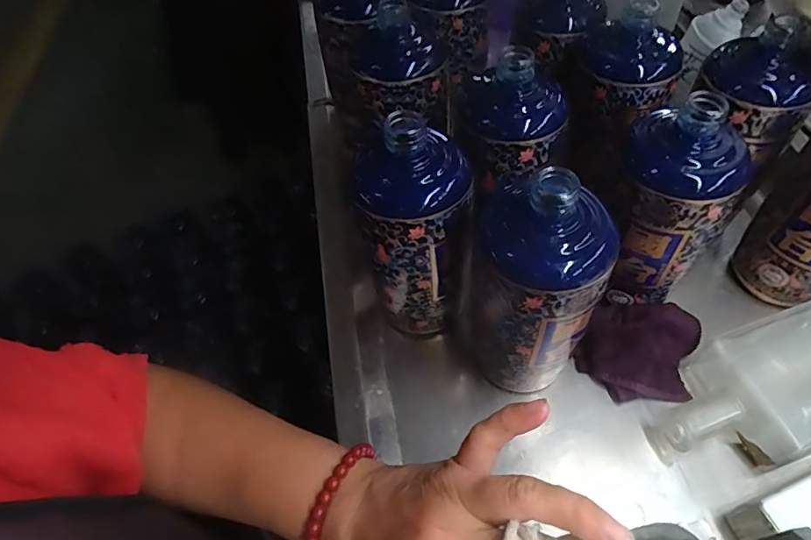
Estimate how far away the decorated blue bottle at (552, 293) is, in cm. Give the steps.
Edges: (578, 179), (482, 373)
Real span ≈ 14.0 cm
Span in the image = √((578 - 482)² + (373 - 179)²) = 216 px
Focal length ≈ 490 px
Depth = focal length · real span / span in the image = 490 · 14.0 / 216 = 31.8 cm
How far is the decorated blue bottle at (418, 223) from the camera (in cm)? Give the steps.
Edges: (423, 118), (390, 323)
Real span ≈ 15.0 cm
Span in the image = √((423 - 390)² + (323 - 118)²) = 208 px
Depth = focal length · real span / span in the image = 490 · 15.0 / 208 = 35.3 cm
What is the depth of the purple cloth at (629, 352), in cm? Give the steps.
Edges: (574, 350), (695, 349)
Real span ≈ 9.4 cm
Span in the image = √((695 - 574)² + (350 - 349)²) = 121 px
Depth = focal length · real span / span in the image = 490 · 9.4 / 121 = 38.1 cm
